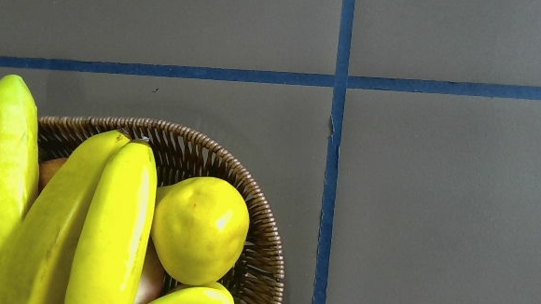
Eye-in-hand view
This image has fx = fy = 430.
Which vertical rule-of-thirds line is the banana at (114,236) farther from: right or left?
right
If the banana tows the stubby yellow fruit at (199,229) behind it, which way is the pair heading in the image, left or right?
left
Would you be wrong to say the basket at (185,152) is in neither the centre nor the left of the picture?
yes
